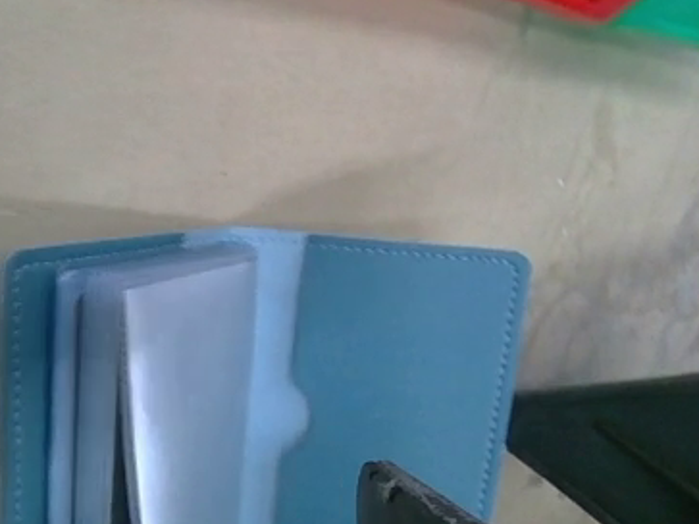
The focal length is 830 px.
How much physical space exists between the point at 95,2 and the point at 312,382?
0.111 metres

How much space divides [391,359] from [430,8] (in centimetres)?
10.8

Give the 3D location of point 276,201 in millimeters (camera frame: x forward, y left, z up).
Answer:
(236, 21, 17)

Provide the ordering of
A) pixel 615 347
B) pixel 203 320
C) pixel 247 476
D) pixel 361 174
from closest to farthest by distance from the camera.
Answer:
pixel 203 320 < pixel 247 476 < pixel 361 174 < pixel 615 347

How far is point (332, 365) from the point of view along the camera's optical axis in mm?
226

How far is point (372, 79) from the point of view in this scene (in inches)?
9.93

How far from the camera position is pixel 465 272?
0.738ft

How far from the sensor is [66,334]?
0.548ft

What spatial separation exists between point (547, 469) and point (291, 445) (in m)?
0.091

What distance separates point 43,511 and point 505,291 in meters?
0.129

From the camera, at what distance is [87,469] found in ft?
0.561

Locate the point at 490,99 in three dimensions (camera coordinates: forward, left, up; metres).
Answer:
(0.290, -0.044, 0.052)

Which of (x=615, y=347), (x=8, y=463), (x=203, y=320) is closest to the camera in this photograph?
(x=8, y=463)

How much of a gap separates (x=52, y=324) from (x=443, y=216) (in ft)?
0.500

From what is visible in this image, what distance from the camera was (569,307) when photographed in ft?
1.139

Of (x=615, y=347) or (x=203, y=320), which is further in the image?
(x=615, y=347)

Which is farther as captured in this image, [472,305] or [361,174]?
[361,174]

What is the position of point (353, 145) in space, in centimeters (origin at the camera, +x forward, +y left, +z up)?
(25.2, 0.0, 3.4)

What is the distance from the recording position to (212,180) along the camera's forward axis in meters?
0.219

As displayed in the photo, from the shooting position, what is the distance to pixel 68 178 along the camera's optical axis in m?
0.190

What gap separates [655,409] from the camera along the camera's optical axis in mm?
264

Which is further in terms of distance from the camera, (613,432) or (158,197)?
(613,432)

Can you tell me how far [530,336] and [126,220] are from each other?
18.4 cm
